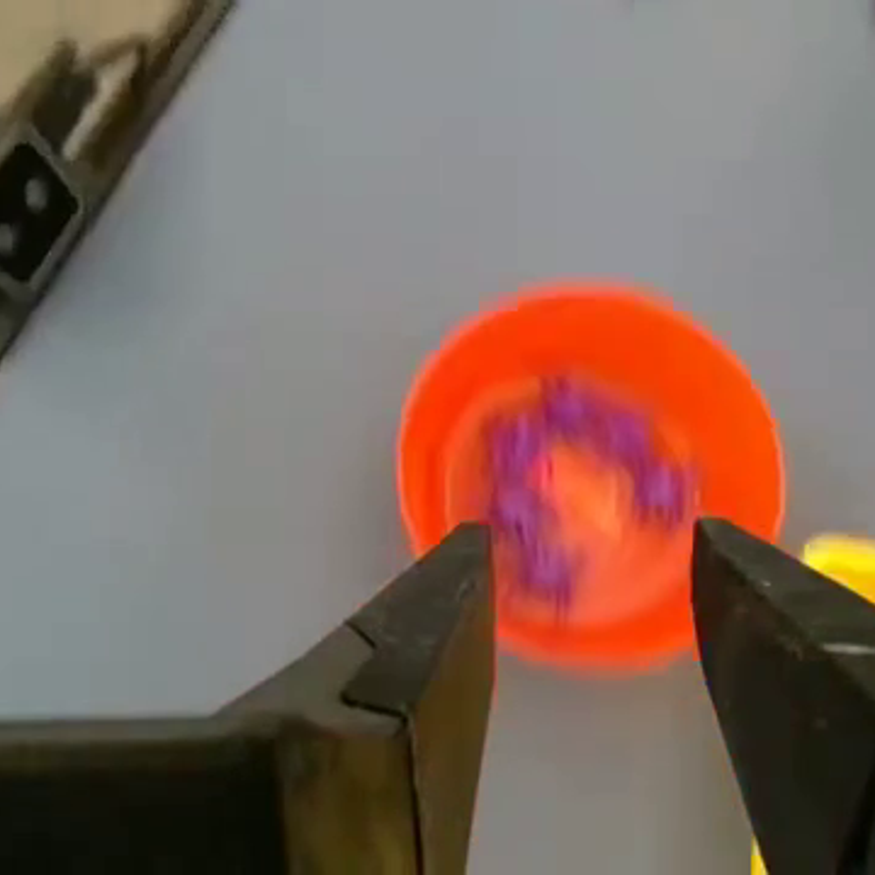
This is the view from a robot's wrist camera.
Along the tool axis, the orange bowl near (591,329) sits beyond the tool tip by 166 millimeters.
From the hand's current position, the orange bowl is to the right.
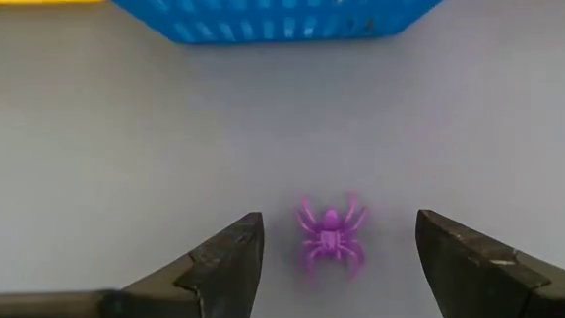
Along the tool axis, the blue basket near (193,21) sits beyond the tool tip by 14 millimeters.
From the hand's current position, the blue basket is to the left.
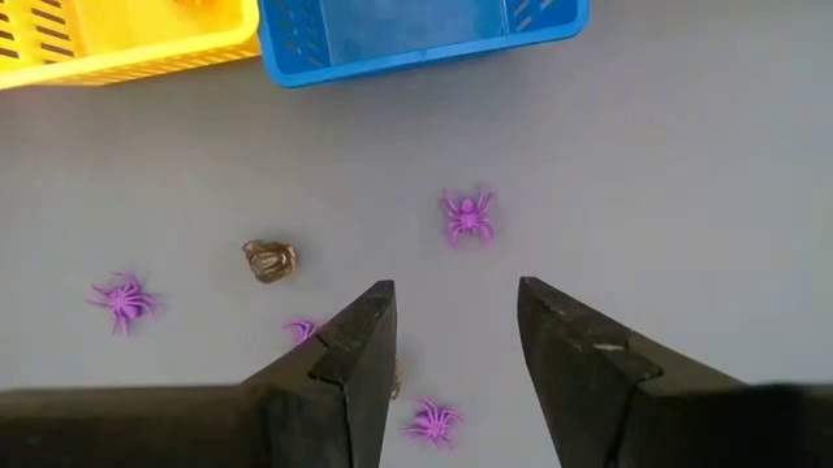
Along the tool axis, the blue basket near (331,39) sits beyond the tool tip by 122 millimeters.
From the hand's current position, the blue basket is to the left.
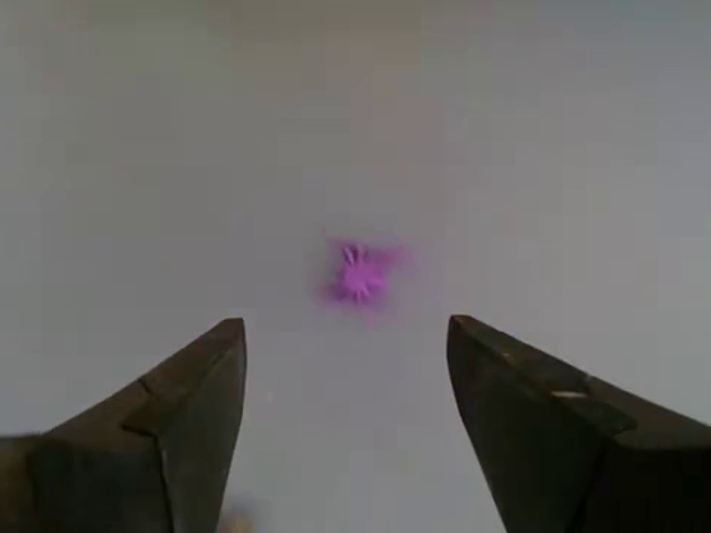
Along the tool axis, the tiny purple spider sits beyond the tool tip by 50 millimeters.
